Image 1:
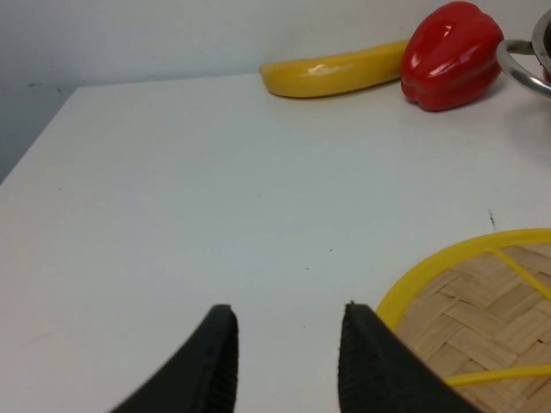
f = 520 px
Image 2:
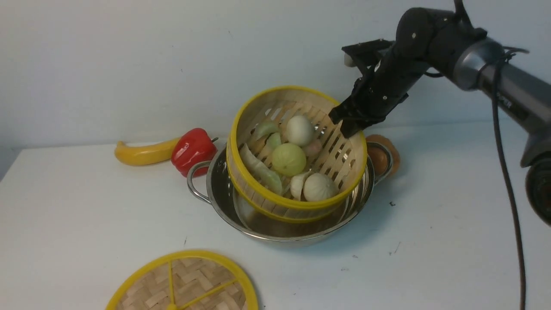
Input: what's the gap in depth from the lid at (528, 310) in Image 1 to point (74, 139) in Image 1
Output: 218 mm.
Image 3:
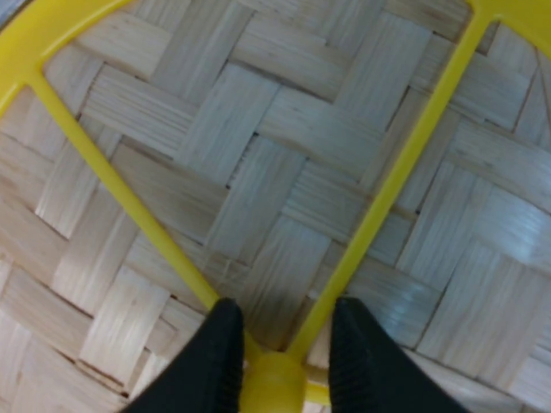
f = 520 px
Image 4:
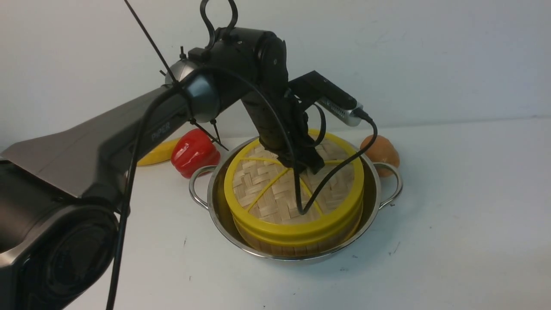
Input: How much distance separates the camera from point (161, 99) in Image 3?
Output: 137 mm.
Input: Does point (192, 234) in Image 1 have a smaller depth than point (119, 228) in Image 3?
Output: Nope.
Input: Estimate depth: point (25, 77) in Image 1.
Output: 569 mm.
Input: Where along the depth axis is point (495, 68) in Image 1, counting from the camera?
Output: 433 mm.
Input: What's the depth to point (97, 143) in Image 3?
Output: 136 mm.
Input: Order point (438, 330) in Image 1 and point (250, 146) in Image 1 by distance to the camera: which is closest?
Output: Point (438, 330) in Image 1.
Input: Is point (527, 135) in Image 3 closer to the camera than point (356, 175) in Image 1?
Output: Yep.
